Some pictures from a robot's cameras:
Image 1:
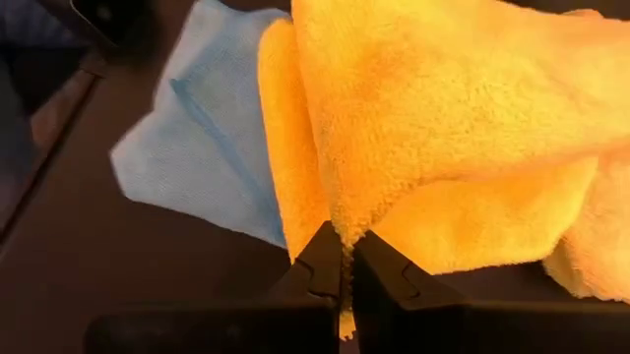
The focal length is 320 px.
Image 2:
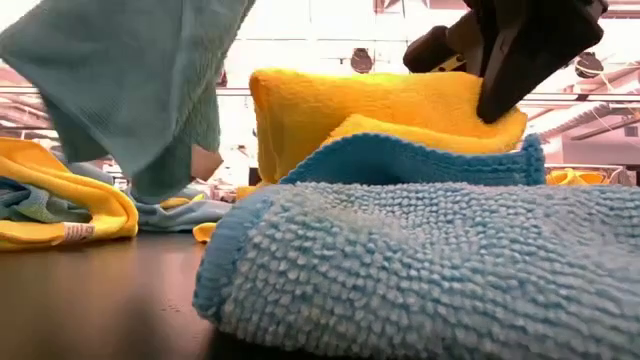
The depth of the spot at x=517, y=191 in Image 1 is 6 inches.
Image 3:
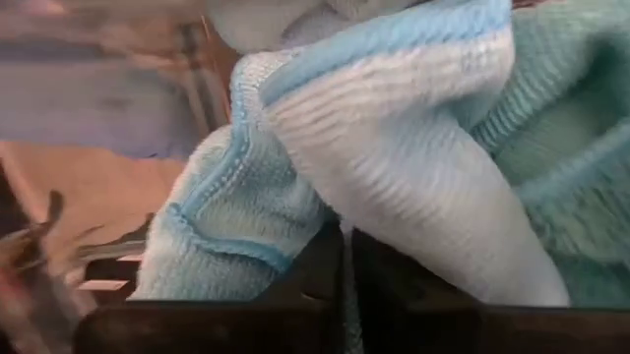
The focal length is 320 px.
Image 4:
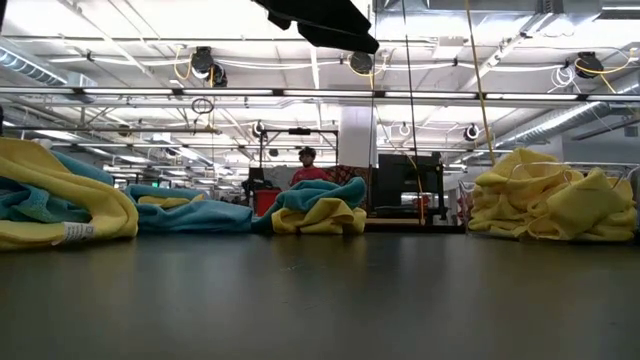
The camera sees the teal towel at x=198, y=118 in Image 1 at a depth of 7 inches.
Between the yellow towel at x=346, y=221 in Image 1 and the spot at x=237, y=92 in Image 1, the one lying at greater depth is the spot at x=237, y=92 in Image 1.
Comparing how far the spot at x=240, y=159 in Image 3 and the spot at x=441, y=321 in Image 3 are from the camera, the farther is the spot at x=240, y=159 in Image 3.
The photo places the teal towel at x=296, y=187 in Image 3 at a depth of 4 inches.
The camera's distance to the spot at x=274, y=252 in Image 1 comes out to 8 inches.
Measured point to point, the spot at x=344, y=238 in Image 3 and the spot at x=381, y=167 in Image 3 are 1 inch apart.
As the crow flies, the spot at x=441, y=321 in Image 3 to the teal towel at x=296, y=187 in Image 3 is 2 inches.
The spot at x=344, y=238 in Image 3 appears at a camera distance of 4 inches.
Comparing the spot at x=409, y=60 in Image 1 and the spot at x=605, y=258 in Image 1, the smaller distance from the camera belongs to the spot at x=409, y=60 in Image 1.
